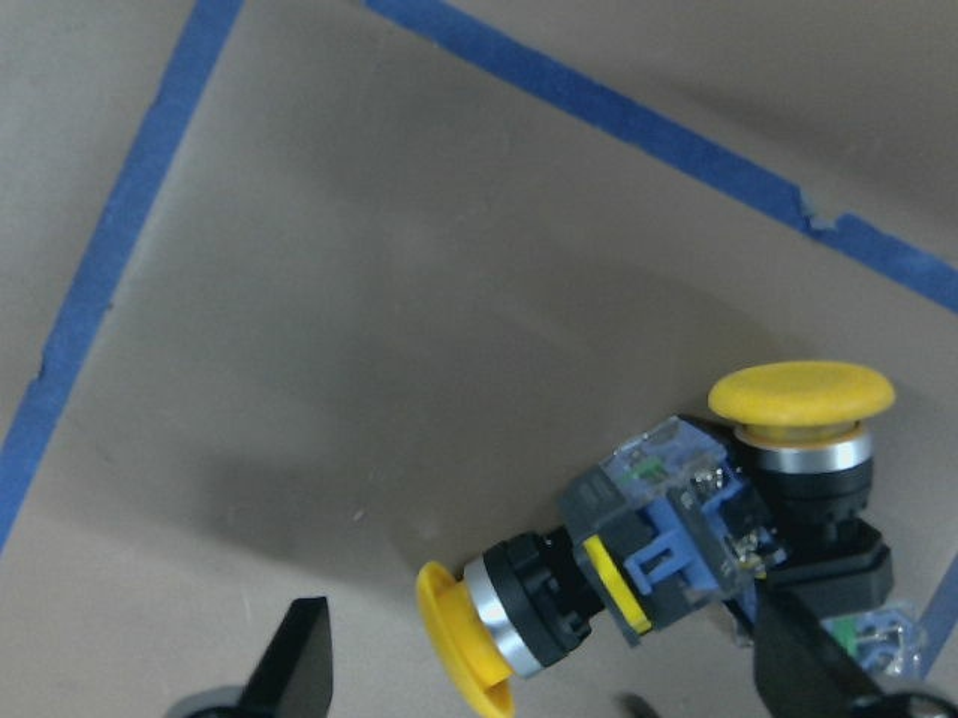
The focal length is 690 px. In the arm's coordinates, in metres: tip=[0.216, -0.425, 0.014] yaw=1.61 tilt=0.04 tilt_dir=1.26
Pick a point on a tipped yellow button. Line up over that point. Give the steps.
Tipped yellow button: at (598, 575)
Going straight down, the gripper lands at: (536, 609)
Gap right in the image ~ 0.012 m
Gap up in the image ~ 0.013 m
Image right, in the arm's axes = (cos(yaw), sin(yaw)) = (cos(1.61), sin(1.61)) = (-0.039, 0.999)
Image up, in the arm's axes = (-sin(yaw), cos(yaw)) = (-0.999, -0.039)
Move = gap right * image right + gap up * image up = 0.012 * (-0.039, 0.999) + 0.013 * (-0.999, -0.039) = (-0.013, 0.011) m
Goal = tip + move = (0.216, -0.425) + (-0.013, 0.011) = (0.203, -0.414) m
Distance to move = sqrt((-0.013)**2 + 0.011**2) = 0.017 m
Lined up already (within 0.02 m)? 0.017 < 0.02, so yes
